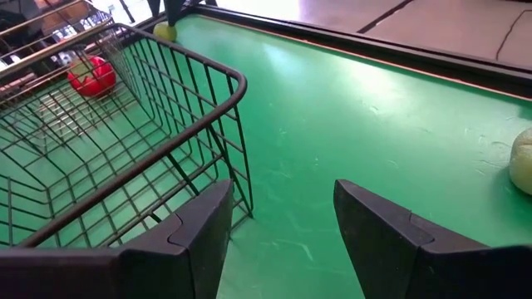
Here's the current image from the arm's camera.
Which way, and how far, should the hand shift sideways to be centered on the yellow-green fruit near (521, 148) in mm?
167 mm to the right
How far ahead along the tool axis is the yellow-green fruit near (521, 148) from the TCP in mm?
78 mm
